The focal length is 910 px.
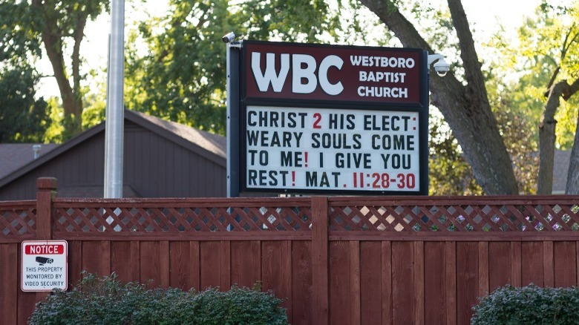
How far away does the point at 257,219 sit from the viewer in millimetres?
10641

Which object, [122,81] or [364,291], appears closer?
[364,291]

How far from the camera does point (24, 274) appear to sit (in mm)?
10859

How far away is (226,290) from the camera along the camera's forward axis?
10633mm

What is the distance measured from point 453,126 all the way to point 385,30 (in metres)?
14.0

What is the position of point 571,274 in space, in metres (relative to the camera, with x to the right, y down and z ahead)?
(3.11, 1.23, 10.06)

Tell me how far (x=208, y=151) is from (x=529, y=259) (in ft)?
41.4

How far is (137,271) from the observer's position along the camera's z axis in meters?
10.8

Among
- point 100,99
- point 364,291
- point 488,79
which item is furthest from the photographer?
point 100,99

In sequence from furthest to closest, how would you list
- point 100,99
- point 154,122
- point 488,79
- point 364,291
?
point 100,99
point 488,79
point 154,122
point 364,291

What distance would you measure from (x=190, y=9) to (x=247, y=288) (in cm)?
2980

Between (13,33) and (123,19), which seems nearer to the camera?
(123,19)

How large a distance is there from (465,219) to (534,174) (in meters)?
22.0

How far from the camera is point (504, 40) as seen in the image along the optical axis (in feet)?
93.2

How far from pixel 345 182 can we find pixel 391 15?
25.0ft

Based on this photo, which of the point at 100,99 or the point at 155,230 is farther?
the point at 100,99

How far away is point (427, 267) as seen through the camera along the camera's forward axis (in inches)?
406

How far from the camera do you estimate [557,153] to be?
46281 millimetres

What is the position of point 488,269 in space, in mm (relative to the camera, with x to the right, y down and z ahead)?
(2226, 1198, 10195)

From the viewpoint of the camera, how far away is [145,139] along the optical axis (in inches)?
885

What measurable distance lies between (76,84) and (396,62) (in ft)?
107

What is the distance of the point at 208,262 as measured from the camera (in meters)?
10.6

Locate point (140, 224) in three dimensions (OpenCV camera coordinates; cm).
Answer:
(-175, 73, 1073)
